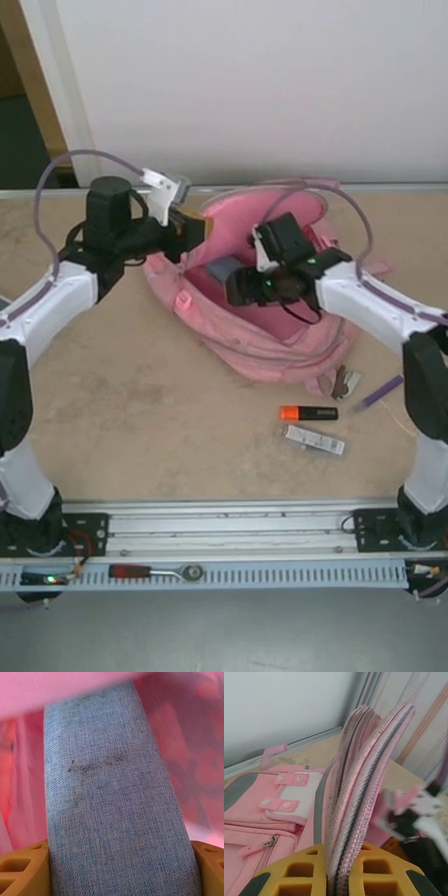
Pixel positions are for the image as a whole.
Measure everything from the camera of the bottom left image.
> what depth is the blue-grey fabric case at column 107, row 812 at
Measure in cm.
8.4 cm from the camera.
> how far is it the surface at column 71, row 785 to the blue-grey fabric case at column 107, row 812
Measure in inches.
I'd say 0.9 in.
